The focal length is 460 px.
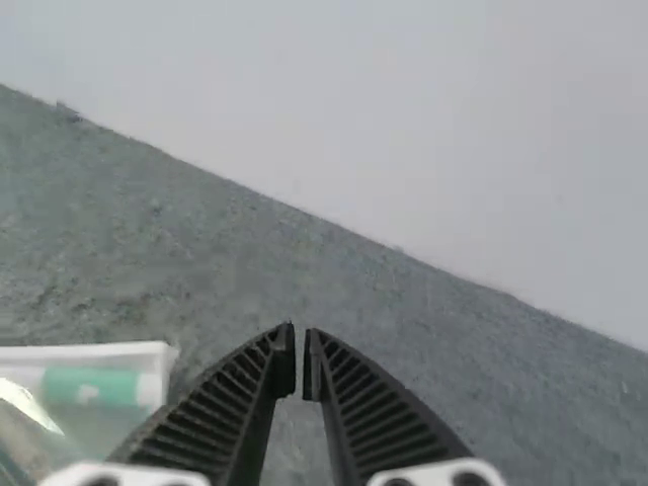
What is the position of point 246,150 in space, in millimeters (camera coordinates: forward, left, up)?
(439, 84, 90)

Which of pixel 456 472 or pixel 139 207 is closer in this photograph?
pixel 456 472

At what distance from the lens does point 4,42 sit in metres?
0.468

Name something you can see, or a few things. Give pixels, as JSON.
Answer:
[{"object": "marker", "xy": [94, 385]}]

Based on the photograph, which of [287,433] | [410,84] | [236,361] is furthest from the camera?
[410,84]

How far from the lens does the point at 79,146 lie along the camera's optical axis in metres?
0.456

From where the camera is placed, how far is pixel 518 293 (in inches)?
16.72

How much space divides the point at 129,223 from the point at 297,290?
155 mm

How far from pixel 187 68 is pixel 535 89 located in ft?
0.976

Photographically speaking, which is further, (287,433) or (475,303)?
(475,303)

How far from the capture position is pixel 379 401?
94mm

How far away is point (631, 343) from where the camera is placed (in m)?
0.419

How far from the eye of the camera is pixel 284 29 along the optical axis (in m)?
0.377

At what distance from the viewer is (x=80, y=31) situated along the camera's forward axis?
437mm

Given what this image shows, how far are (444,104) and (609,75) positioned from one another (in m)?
0.112

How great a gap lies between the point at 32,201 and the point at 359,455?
403 millimetres

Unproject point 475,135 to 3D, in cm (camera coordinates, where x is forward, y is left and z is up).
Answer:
(36.4, -11.3, 8.6)

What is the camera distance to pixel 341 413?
0.301 feet
